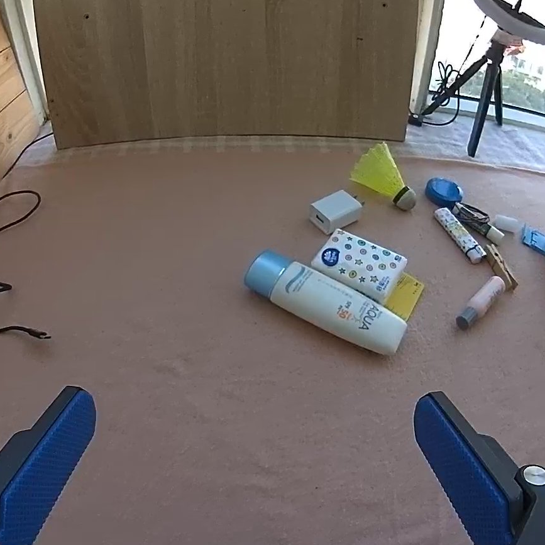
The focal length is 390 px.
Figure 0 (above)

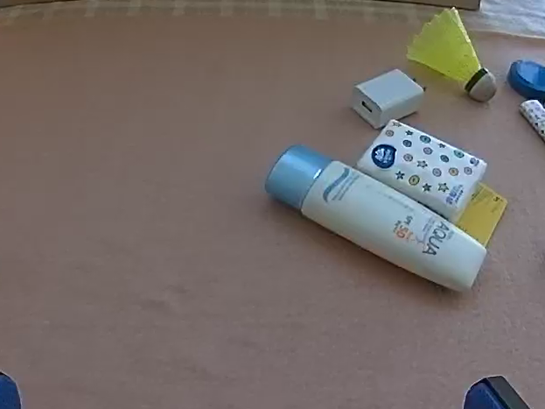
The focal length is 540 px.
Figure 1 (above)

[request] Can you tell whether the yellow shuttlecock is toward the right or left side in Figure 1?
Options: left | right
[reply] right
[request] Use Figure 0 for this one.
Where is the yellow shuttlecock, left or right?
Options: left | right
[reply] right
